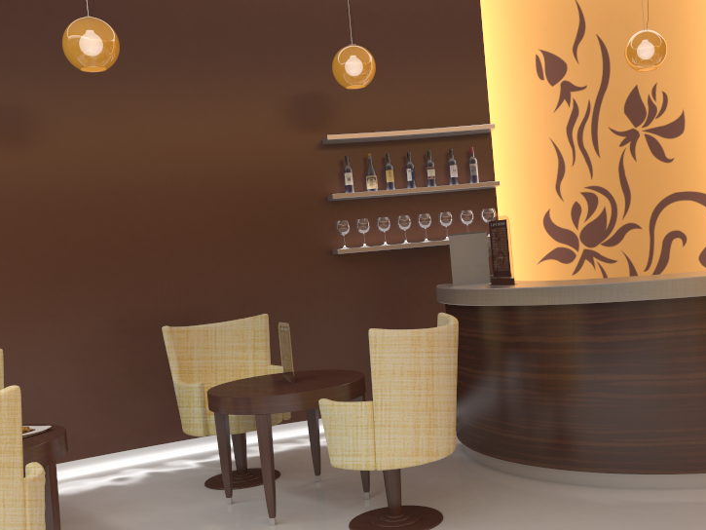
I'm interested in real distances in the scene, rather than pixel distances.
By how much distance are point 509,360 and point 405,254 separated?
2188 mm

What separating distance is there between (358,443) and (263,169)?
126 inches

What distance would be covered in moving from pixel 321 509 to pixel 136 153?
3058 millimetres

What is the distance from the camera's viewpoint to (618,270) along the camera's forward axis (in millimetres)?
7474

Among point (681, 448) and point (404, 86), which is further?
point (404, 86)

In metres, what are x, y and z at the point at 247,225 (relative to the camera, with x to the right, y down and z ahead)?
(-0.80, -0.30, 6.66)

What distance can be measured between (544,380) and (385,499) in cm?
110

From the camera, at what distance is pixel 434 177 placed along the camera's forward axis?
6.77 meters

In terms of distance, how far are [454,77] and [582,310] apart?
2.99m

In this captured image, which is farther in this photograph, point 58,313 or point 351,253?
point 351,253

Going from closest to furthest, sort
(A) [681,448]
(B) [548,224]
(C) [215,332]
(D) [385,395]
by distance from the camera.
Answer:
(D) [385,395]
(A) [681,448]
(C) [215,332]
(B) [548,224]

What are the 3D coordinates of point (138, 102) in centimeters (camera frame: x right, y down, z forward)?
(-155, -117, 640)

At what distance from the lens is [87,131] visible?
6240mm

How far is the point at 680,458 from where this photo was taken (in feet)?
14.2

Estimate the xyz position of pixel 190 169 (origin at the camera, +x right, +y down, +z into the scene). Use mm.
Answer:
(-1205, -712, 6528)

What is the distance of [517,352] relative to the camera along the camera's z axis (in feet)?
15.8

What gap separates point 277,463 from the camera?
5.87 metres

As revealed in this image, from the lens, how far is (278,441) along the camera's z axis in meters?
6.56

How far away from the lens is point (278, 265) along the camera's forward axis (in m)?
6.73

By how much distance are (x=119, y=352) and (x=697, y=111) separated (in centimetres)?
513

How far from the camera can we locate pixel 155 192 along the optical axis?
21.1 feet

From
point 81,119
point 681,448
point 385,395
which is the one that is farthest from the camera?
point 81,119

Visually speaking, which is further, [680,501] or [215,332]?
[215,332]
